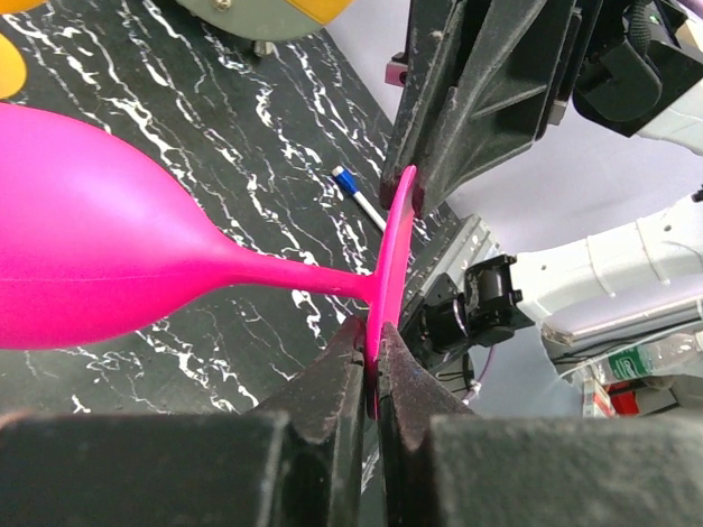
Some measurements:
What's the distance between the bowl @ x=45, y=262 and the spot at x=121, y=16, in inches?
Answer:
18.2
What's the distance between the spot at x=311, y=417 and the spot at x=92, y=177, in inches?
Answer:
3.8
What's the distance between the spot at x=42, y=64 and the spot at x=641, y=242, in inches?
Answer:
21.8
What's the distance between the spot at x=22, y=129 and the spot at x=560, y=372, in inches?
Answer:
34.8
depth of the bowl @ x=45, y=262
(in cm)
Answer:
12.9
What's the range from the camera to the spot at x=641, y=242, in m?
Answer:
0.443
